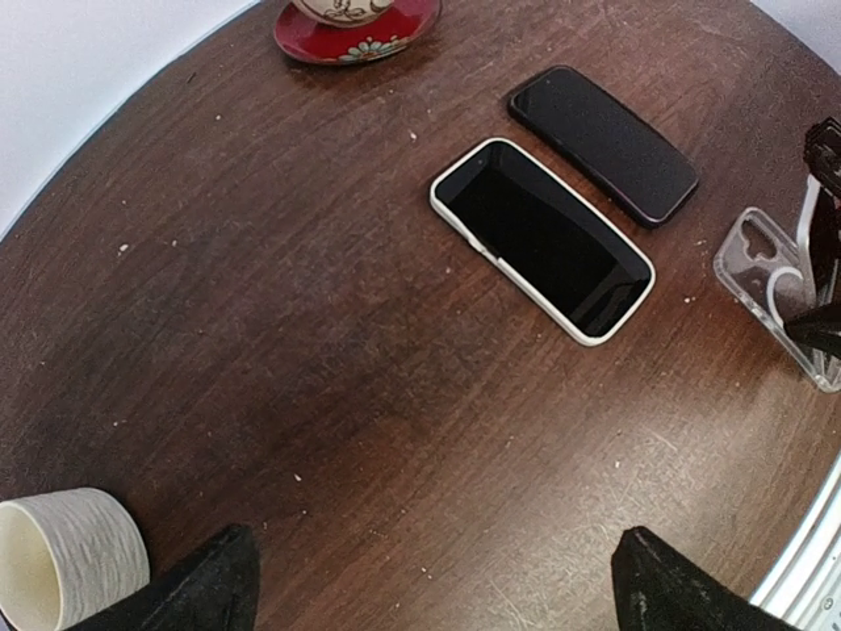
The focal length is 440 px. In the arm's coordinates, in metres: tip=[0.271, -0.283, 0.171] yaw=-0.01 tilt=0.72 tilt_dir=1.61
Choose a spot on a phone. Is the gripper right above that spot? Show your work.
Phone: at (515, 210)
Where the gripper would land: (447, 499)
Gap right in the picture ≈ 0.045 m
Gap up in the picture ≈ 0.178 m
Picture right, in the arm's axes = (cos(yaw), sin(yaw)) = (cos(-0.01), sin(-0.01)) = (1.000, -0.010)
Picture up, in the arm's axes = (-sin(yaw), cos(yaw)) = (0.010, 1.000)
Move = gap right × picture right + gap up × picture up = 0.045 × (1.000, -0.010) + 0.178 × (0.010, 1.000) = (0.047, 0.178) m
Goal = tip + move = (0.271, -0.283) + (0.047, 0.178) = (0.318, -0.105) m
Distance to move = √(0.047² + 0.178²) = 0.184 m
Lined up (within 0.02 m)? 0.184 ≥ 0.02, so no
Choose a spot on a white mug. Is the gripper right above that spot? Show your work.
White mug: at (74, 558)
Where the gripper would land: (447, 499)
Gap right in the picture ≈ -0.212 m
Gap up in the picture ≈ -0.054 m
Picture right, in the arm's axes = (cos(yaw), sin(yaw)) = (cos(-0.01), sin(-0.01)) = (1.000, -0.010)
Picture up, in the arm's axes = (-sin(yaw), cos(yaw)) = (0.010, 1.000)
Move = gap right × picture right + gap up × picture up = -0.212 × (1.000, -0.010) + (-0.054) × (0.010, 1.000) = (-0.213, -0.052) m
Goal = tip + move = (0.271, -0.283) + (-0.213, -0.052) = (0.058, -0.335) m
Distance to move = √((-0.213)² + (-0.052)²) = 0.219 m
Lined up (within 0.02 m)? 0.219 ≥ 0.02, so no
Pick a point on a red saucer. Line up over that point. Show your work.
Red saucer: at (308, 40)
Where the gripper would land: (447, 499)
Gap right in the picture ≈ -0.123 m
Gap up in the picture ≈ 0.369 m
Picture right, in the arm's axes = (cos(yaw), sin(yaw)) = (cos(-0.01), sin(-0.01)) = (1.000, -0.010)
Picture up, in the arm's axes = (-sin(yaw), cos(yaw)) = (0.010, 1.000)
Move = gap right × picture right + gap up × picture up = -0.123 × (1.000, -0.010) + 0.369 × (0.010, 1.000) = (-0.119, 0.370) m
Goal = tip + move = (0.271, -0.283) + (-0.119, 0.370) = (0.152, 0.087) m
Distance to move = √((-0.119)² + 0.370²) = 0.389 m
Lined up to begin with (within 0.02 m)? 0.389 ≥ 0.02, so no
